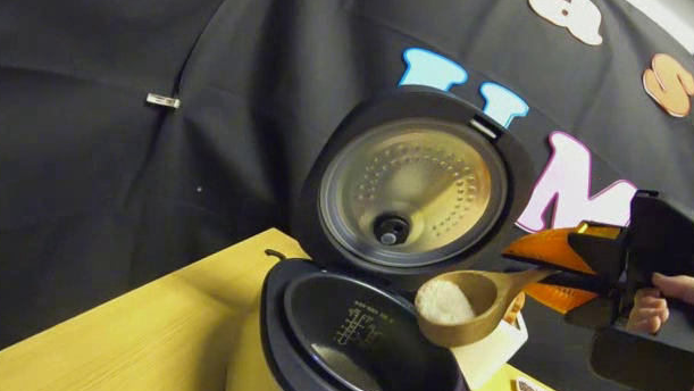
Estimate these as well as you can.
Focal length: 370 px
The real-world distance between the rice cooker seen at (350, 387) and pixel (67, 33) is approximately 76 cm.
Looking at pixel (55, 130) and the rice cooker seen at (350, 387), the camera sits closer to the rice cooker seen at (350, 387).
The camera is separated from pixel (473, 189) by 38 cm.
Of pixel (408, 368) and pixel (239, 119), the more distant from the viewpoint is pixel (239, 119).
Pixel (151, 223) has a depth from the camera of 84 cm.
The 3D distance between pixel (151, 223) and pixel (373, 325) comes to 70 cm.
The distance between the lens and pixel (373, 325) is 41 cm.
